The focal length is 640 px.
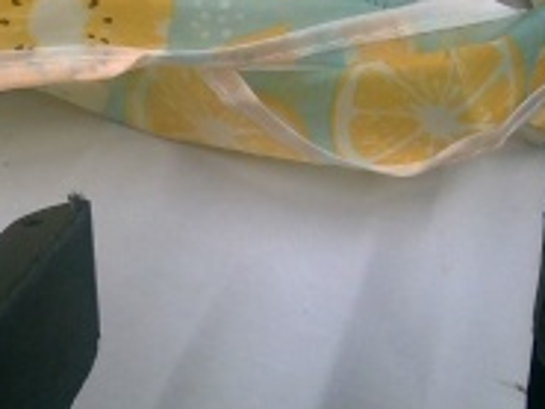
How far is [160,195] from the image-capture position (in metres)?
0.159

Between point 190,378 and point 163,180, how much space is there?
52mm

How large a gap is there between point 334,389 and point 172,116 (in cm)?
7.9

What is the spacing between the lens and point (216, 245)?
0.153 meters

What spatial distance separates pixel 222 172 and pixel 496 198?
7.5 cm

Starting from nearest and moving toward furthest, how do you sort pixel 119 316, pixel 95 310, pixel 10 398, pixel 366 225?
pixel 10 398, pixel 95 310, pixel 119 316, pixel 366 225

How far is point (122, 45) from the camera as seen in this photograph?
0.523 feet

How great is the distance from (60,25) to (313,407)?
0.111m

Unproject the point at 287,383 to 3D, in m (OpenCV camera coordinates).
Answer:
(0.003, 0.038, 0.137)

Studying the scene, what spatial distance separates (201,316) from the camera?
0.143 m

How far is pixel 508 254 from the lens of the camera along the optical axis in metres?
0.165

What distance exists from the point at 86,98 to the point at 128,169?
2.3 centimetres

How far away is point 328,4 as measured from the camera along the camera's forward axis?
170 mm

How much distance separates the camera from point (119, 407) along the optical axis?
0.128m

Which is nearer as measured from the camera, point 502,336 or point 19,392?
point 19,392

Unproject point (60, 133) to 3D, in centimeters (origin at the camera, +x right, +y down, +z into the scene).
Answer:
(-5.5, -1.8, 16.4)

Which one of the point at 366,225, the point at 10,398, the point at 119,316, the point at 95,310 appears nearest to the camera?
the point at 10,398

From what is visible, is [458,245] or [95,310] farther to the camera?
[458,245]

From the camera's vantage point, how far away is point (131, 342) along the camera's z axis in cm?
13.6

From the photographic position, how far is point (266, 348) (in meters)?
0.141

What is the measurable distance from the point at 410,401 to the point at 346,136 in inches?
2.59

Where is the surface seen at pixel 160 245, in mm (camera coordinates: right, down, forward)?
(-27, 10, 151)

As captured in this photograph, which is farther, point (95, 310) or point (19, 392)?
point (95, 310)
